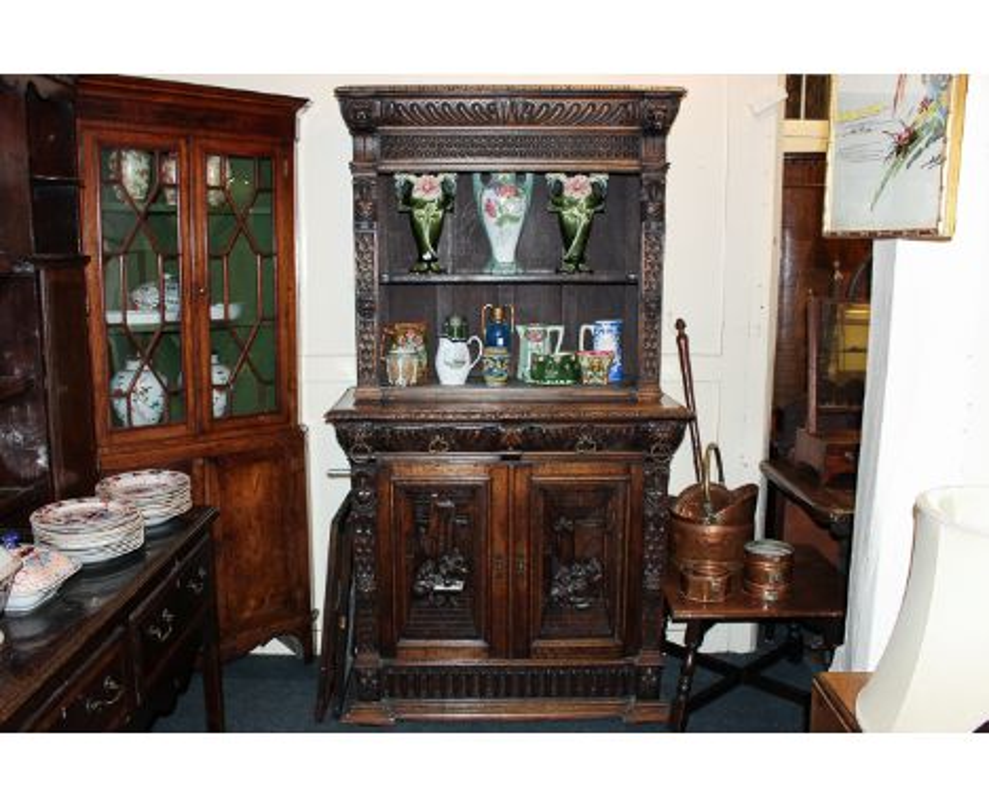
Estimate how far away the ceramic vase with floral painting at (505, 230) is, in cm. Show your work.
Edge pixels: (504, 172), (504, 275)
Real size: about 36.0 cm
Apparent size = 275 - 172 = 103 px
Focal length: about 870 px
Depth = focal length * real size / apparent size = 870 * 36.0 / 103 = 304.1 cm
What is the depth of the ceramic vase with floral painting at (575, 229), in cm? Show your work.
Edge pixels: (577, 173), (575, 273)
Real size: about 34.7 cm
Apparent size = sqrt((577 - 575)^2 + (273 - 173)^2) = 100 px
Depth = focal length * real size / apparent size = 870 * 34.7 / 100 = 301.9 cm
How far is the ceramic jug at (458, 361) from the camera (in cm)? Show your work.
Edge pixels: (458, 338), (458, 386)
Real size: about 16.9 cm
Apparent size = 386 - 338 = 48 px
Depth = focal length * real size / apparent size = 870 * 16.9 / 48 = 306.3 cm
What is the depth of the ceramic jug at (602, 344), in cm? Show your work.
Edge pixels: (606, 319), (606, 383)
Real size: about 22.9 cm
Apparent size = 383 - 319 = 64 px
Depth = focal length * real size / apparent size = 870 * 22.9 / 64 = 311.3 cm
